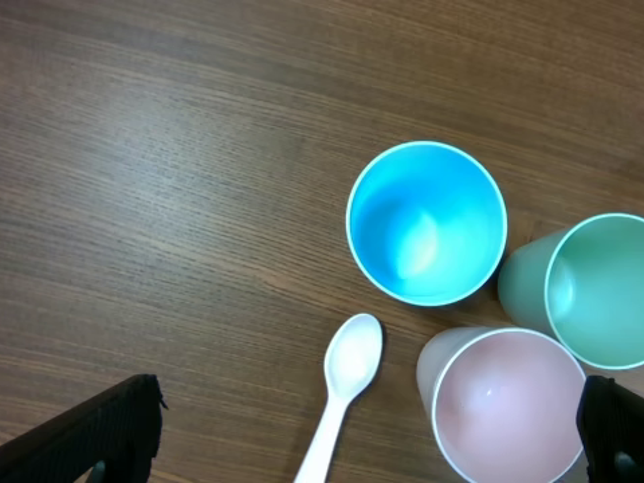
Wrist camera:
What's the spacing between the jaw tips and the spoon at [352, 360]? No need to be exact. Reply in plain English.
The gap between the jaw tips and the spoon at [352, 360] is about 177 mm.

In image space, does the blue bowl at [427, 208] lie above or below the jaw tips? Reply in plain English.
The blue bowl at [427, 208] appears above the jaw tips in the photo.

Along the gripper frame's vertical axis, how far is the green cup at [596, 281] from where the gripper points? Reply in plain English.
The gripper's vertical error to the green cup at [596, 281], expressed in its own frame, is 70 mm down.

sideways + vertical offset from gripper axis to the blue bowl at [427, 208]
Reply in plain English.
The in-plane displacement from the gripper axis to the blue bowl at [427, 208] amounts to 36 mm right and 31 mm down.

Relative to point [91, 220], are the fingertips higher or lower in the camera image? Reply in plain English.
In the camera image, the fingertips appear lower than point [91, 220].

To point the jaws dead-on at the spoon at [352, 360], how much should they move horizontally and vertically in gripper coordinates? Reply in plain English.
The sideways and vertical offset from the gripper's axis to the spoon at [352, 360] is 12 mm left and 111 mm down.

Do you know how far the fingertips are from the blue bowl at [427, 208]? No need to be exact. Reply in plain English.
Distance from the claw tips to the blue bowl at [427, 208] is estimated at 196 mm.

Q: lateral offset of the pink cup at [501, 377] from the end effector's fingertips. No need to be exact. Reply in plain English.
To line the gripper up with the pink cup at [501, 377], it needs to move 76 mm right.

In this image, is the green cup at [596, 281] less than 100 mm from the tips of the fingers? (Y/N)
N

